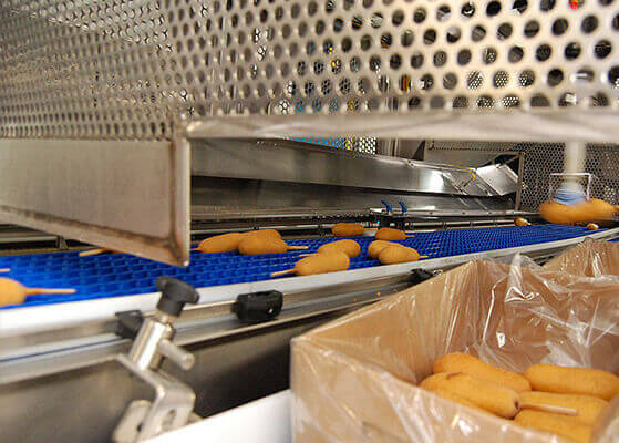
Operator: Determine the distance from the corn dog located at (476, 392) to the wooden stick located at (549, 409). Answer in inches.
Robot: 3.4 in
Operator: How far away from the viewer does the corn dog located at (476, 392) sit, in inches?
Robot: 25.3 in
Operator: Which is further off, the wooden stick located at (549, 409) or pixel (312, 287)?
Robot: pixel (312, 287)
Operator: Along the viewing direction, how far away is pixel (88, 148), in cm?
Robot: 70.8 cm
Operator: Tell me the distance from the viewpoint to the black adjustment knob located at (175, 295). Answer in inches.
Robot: 23.2 in
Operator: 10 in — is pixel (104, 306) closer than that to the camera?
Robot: no
